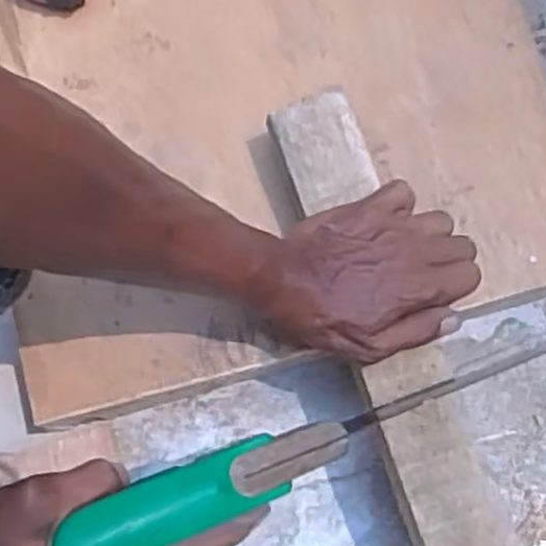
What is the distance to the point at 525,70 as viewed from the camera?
606 mm

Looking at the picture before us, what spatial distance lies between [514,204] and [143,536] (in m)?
0.35

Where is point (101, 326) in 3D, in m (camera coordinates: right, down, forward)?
(-0.115, 0.036, 0.545)

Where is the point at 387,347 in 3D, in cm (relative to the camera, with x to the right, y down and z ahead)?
(6.7, 4.4, 48.7)

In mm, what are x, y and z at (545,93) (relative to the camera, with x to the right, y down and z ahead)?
(194, -127, 601)

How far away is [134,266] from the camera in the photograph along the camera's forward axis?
15.46 inches

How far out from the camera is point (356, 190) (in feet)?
1.74

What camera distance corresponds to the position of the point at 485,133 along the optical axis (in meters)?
0.59

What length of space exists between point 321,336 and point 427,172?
16.5cm

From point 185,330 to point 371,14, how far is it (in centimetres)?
27.3

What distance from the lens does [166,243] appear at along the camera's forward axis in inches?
15.10

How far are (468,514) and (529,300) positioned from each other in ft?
0.65

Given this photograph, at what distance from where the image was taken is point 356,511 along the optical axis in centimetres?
57.9

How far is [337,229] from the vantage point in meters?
0.50

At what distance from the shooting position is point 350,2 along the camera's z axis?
2.030ft

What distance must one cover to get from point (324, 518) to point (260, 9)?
372 mm

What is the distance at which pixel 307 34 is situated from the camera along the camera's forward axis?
60.9cm
